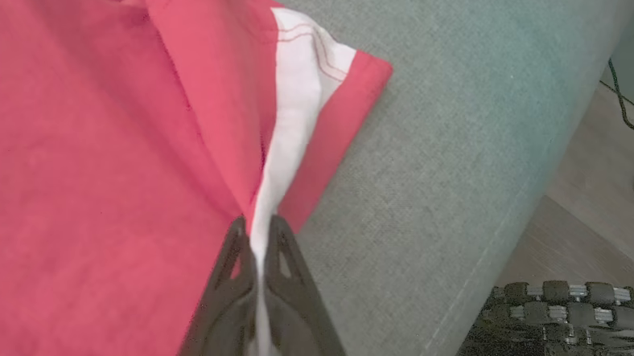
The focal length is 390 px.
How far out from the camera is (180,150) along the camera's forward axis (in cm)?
13.7

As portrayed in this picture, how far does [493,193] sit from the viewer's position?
0.198 meters

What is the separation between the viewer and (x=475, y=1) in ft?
0.797

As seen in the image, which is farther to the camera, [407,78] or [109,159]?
[407,78]

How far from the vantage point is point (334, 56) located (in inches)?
6.84

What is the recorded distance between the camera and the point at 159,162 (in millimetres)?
128

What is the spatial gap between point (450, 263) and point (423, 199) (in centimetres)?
2.9

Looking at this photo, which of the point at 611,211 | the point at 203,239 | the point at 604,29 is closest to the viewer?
the point at 203,239

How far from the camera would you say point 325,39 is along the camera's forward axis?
17.4cm

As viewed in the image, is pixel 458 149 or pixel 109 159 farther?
pixel 458 149

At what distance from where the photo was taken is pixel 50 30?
11.9cm

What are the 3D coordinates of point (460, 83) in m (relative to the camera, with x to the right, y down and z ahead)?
(0.072, -0.048, 0.214)

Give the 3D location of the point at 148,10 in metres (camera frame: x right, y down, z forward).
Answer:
(-0.060, -0.060, 0.134)

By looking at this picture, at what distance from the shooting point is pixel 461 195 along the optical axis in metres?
0.190

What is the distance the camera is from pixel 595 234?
0.620m

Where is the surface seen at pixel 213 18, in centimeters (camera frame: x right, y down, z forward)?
(-3.5, -5.4, 12.9)

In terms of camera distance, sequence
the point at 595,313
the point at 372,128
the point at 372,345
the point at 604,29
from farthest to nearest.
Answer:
the point at 595,313, the point at 604,29, the point at 372,128, the point at 372,345

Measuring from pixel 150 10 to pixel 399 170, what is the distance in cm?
11.9

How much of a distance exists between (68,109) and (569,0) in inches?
11.89

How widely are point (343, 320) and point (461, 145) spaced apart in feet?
0.340

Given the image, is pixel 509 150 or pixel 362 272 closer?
pixel 362 272

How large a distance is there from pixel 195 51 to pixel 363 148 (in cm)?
8.3

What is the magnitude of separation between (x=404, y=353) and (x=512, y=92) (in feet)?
0.496
